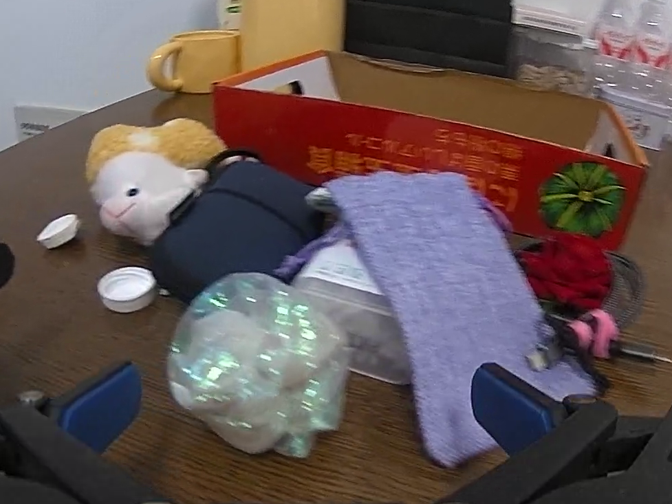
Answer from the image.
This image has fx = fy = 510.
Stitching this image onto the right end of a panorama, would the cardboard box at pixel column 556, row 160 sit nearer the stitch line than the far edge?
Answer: no
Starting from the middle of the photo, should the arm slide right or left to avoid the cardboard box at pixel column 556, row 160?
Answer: left
